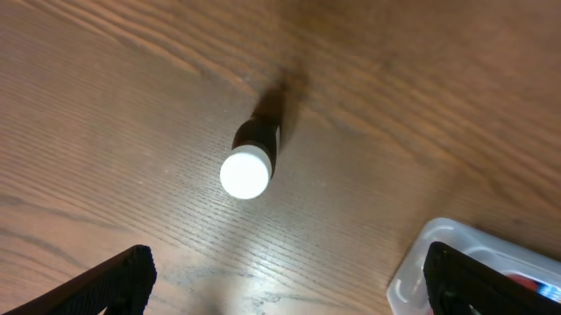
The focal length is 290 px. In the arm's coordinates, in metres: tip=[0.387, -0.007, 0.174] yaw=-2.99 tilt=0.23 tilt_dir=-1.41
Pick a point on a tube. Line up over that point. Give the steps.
Tube: at (248, 168)
Spot straight below the gripper: (283, 149)
Error right in the picture ~ -0.020 m
Error up in the picture ~ 0.011 m (measured parallel to the ground, though from here the point appears below the landing spot)
Picture right, in the arm's axes = (cos(yaw), sin(yaw)) = (cos(-2.99), sin(-2.99)) = (-0.989, -0.151)
Picture up, in the arm's axes = (-sin(yaw), cos(yaw)) = (0.151, -0.989)
Move = error right * picture right + error up * picture up = -0.020 * (-0.989, -0.151) + 0.011 * (0.151, -0.989) = (0.021, -0.008) m
Goal = tip + move = (0.387, -0.007) + (0.021, -0.008) = (0.408, -0.015) m
Distance to move = sqrt(0.021**2 + (-0.008)**2) = 0.022 m
Lined up before the move (within 0.02 m)? 0.022 >= 0.02, so no
